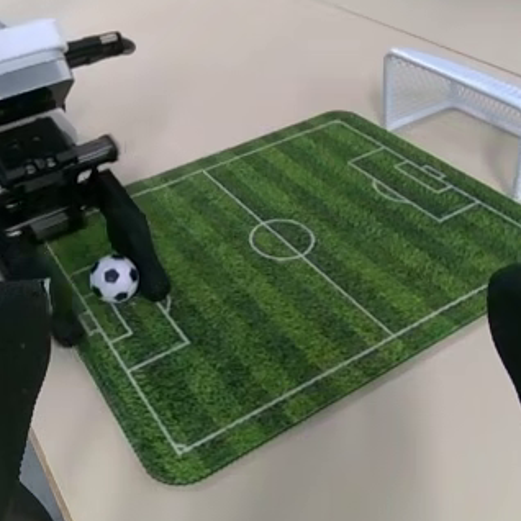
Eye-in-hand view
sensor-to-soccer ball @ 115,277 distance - 31.2 cm
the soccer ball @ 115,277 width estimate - 2.3 cm
